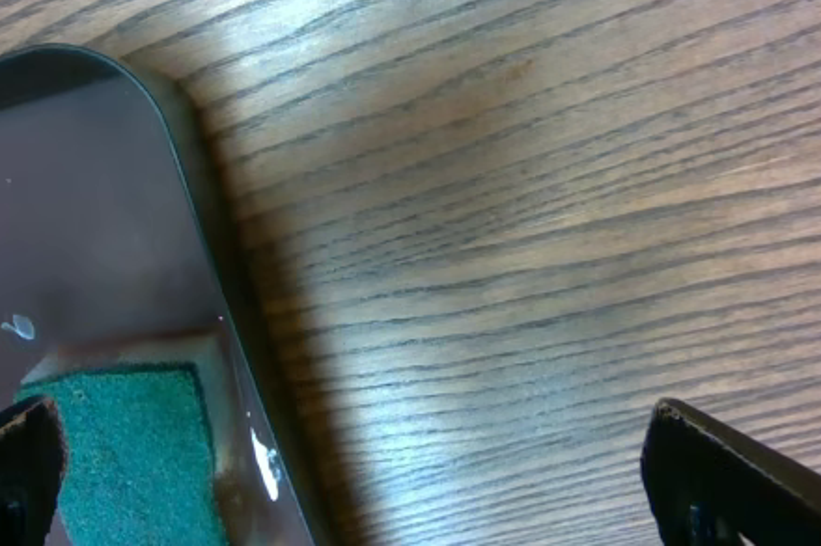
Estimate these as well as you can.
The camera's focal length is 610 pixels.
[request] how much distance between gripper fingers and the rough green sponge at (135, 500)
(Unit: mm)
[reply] 112
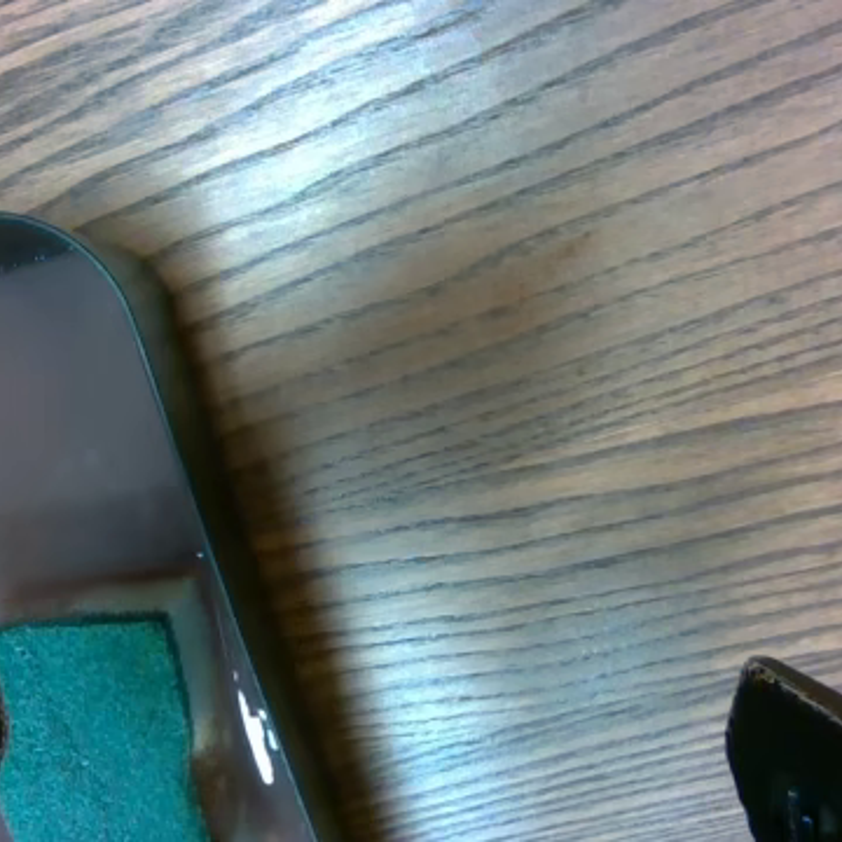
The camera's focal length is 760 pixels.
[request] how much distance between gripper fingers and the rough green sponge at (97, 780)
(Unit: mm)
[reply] 116
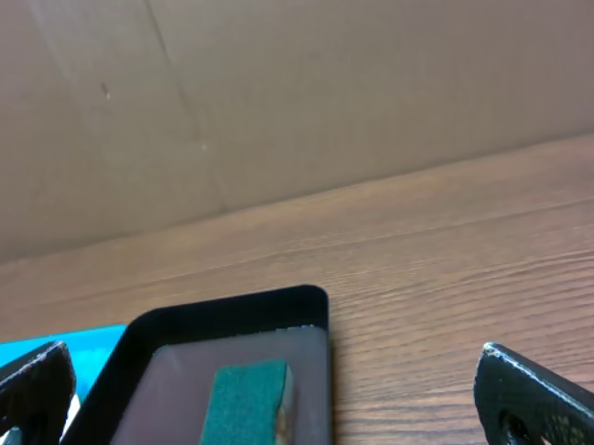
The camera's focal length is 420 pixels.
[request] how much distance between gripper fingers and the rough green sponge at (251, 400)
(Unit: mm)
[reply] 209
